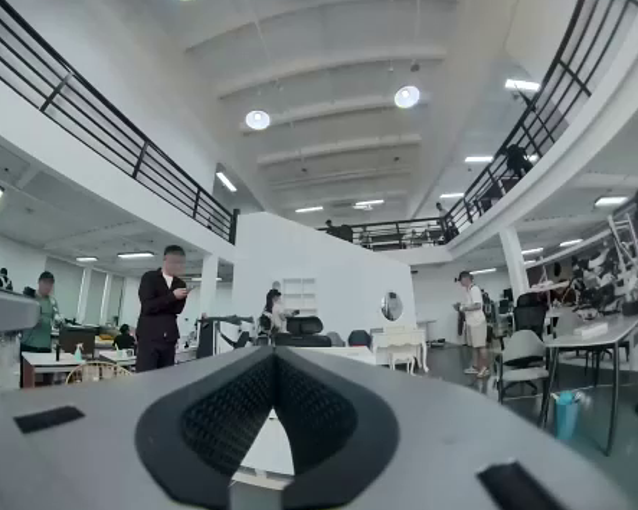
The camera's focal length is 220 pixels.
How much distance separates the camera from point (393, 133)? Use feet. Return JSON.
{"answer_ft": 20.6}
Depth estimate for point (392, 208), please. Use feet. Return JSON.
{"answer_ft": 32.6}
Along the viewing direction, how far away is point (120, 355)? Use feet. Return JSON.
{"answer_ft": 6.3}
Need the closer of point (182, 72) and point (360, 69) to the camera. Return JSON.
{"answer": "point (182, 72)"}
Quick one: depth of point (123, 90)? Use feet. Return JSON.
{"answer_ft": 6.2}
